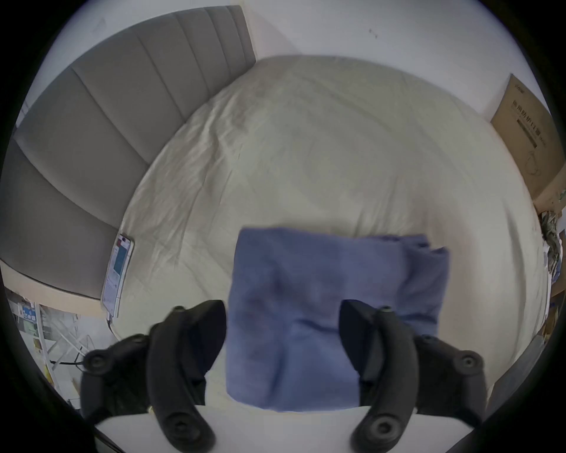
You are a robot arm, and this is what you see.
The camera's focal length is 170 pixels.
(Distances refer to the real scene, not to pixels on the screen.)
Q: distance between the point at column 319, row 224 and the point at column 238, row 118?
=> I'd say 324 mm.
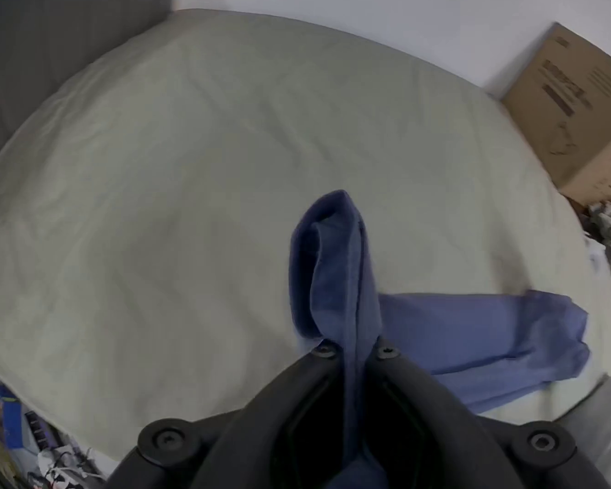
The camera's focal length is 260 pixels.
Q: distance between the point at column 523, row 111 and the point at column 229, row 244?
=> I'd say 1174 mm.
